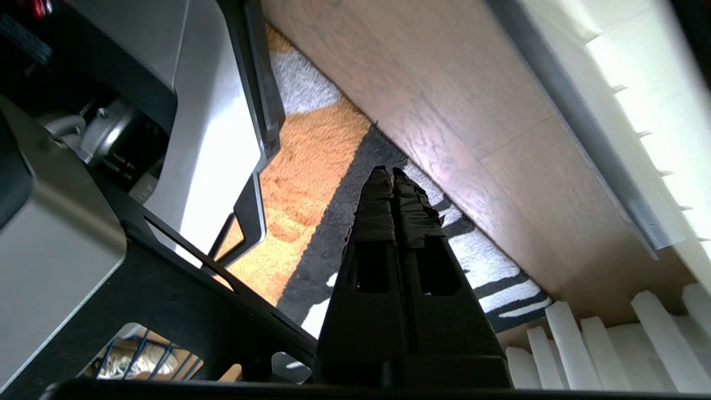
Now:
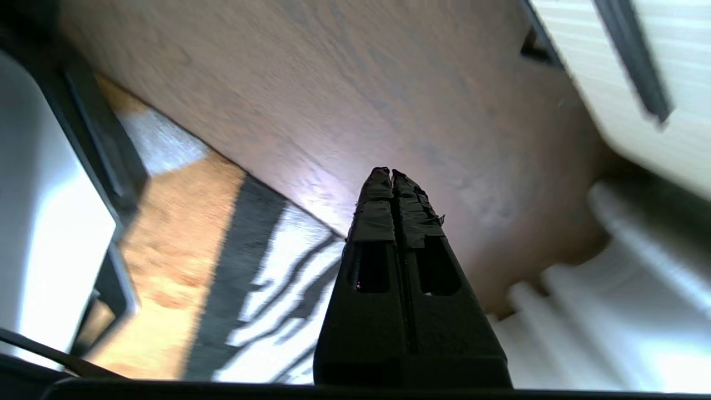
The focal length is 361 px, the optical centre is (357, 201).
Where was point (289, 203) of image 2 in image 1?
[408, 161]
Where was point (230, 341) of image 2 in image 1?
[325, 280]
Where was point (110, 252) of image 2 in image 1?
[253, 181]
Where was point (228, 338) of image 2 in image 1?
[324, 277]
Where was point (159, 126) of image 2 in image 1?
[299, 67]
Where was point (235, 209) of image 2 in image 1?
[354, 158]
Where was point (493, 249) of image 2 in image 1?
[623, 250]
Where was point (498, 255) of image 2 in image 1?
[627, 258]
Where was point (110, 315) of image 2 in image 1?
[240, 237]
